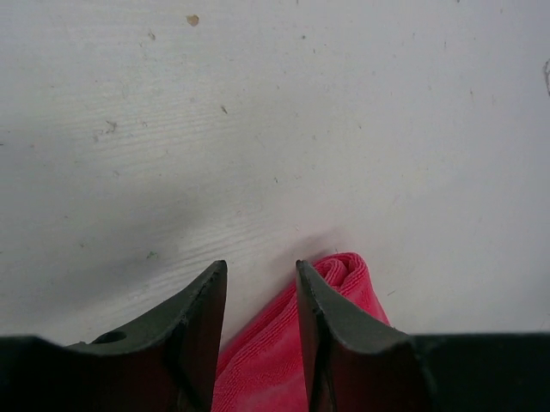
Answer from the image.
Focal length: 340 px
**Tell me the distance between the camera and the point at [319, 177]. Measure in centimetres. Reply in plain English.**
About 23.2 centimetres.

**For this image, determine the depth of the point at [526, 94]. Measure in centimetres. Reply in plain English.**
Roughly 37.9 centimetres from the viewpoint.

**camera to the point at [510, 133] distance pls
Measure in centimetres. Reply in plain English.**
Depth: 37.1 centimetres.

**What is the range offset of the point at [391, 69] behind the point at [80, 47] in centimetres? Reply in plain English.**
10.8 centimetres more distance.

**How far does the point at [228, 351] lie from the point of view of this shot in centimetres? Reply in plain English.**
The depth is 21.0 centimetres.

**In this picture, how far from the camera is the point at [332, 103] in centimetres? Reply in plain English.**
Maybe 22.9 centimetres.

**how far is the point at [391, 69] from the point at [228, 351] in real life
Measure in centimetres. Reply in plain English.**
My estimate is 23.5 centimetres.

